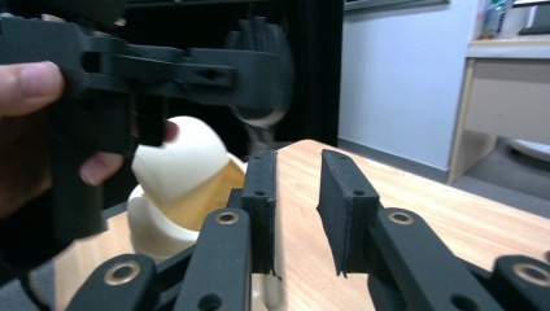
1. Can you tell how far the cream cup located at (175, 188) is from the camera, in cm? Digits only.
23.9
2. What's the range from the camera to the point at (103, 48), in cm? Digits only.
11.7
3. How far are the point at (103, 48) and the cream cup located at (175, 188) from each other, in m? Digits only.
0.143
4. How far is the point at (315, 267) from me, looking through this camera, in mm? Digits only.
375
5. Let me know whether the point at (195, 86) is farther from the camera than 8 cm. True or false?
true
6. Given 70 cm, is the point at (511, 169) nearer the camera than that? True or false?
false
